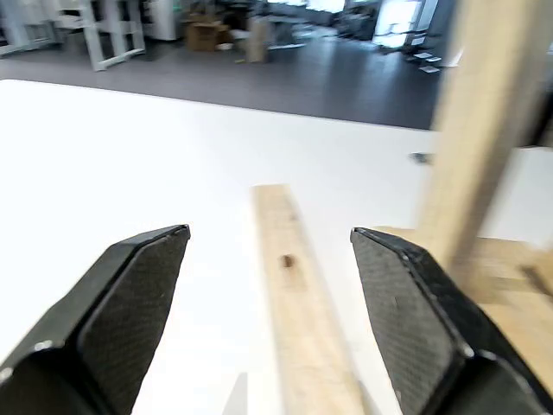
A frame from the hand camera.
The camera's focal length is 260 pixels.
Between point (271,200) and point (276,307), the lens is nearest to point (276,307).
As for point (396,355) and point (289,118), the farther away is point (289,118).
Between point (167,252) and point (286,335), the one that lies farther from the camera is point (286,335).
Taking depth into account, point (276,307) and point (271,200) are 4.2 in apart.
